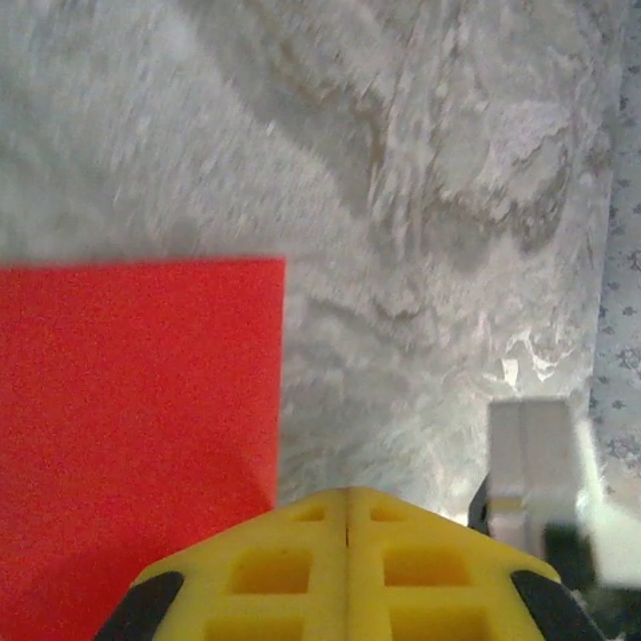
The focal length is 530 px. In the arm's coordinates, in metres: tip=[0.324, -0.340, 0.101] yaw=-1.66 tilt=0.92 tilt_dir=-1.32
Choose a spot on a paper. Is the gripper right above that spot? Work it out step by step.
Paper: pixel (118, 428)
Going straight down, the gripper lands at: (109, 414)
Error right in the image: about 0.002 m
Error up in the image: about -0.005 m
Image right, in the arm's axes = (cos(yaw), sin(yaw)) = (cos(-1.66), sin(-1.66)) = (-0.089, -0.996)
Image up, in the arm's axes = (-sin(yaw), cos(yaw)) = (0.996, -0.089)
Move = error right * image right + error up * image up = 0.002 * (-0.089, -0.996) + (-0.005) * (0.996, -0.089) = (-0.005, -0.002) m
New position = tip + move = (0.324, -0.340) + (-0.005, -0.002) = (0.319, -0.342) m
Distance to move = sqrt((-0.005)^2 + (-0.002)^2) = 0.005 m
Lined up (within 0.02 m)? 0.005 < 0.02, so yes
